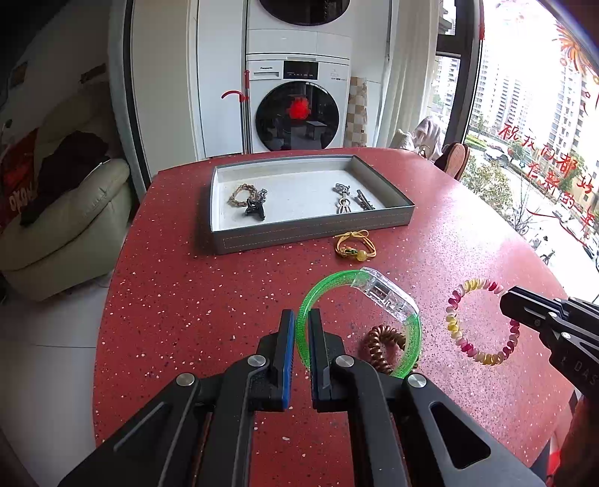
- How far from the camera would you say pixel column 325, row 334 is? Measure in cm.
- 10.0 centimeters.
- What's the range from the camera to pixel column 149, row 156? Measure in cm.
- 82.9 centimeters.
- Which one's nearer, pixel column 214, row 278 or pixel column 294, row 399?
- Pixel column 294, row 399.
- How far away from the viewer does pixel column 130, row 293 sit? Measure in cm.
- 22.7 centimeters.
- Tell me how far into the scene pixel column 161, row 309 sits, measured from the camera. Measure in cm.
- 21.6 centimeters.
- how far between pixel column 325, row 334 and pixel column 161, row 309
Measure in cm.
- 20.4 centimeters.
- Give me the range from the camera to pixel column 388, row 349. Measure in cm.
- 19.6 centimeters.
